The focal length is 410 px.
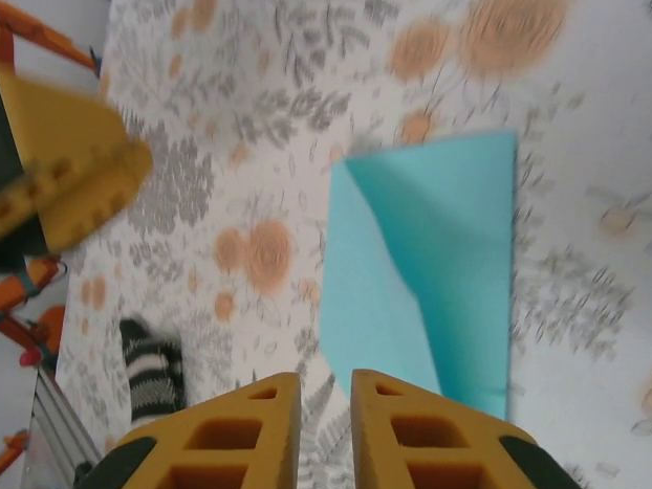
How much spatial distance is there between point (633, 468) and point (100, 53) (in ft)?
2.190

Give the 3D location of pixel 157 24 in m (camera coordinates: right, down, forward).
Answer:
(-0.162, -0.212, 0.392)

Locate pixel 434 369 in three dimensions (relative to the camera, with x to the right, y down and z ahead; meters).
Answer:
(0.046, 0.053, 0.176)

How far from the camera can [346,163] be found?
21.8 centimetres

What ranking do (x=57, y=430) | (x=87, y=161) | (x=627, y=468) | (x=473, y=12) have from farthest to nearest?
(x=57, y=430), (x=473, y=12), (x=87, y=161), (x=627, y=468)

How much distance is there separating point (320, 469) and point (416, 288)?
113 millimetres

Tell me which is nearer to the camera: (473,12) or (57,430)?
(473,12)

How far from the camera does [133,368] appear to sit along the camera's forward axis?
341 millimetres

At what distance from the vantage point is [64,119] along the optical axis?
14.6 cm

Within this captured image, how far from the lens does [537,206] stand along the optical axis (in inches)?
6.09

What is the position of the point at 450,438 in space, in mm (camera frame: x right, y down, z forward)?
(21, 34, 71)

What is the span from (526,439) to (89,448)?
0.501 meters

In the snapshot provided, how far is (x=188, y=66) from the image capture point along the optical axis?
344 millimetres

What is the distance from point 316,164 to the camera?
235 millimetres

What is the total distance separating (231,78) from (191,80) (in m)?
0.060

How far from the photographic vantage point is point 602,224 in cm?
14.0

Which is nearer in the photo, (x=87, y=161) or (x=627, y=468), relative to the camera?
(x=627, y=468)

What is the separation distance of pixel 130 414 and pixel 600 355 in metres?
0.376

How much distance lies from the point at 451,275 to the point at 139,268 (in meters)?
0.304

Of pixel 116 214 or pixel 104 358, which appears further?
pixel 104 358

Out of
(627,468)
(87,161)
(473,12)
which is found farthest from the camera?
(473,12)

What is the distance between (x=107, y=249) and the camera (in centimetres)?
43.5

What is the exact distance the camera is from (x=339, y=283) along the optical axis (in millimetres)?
217
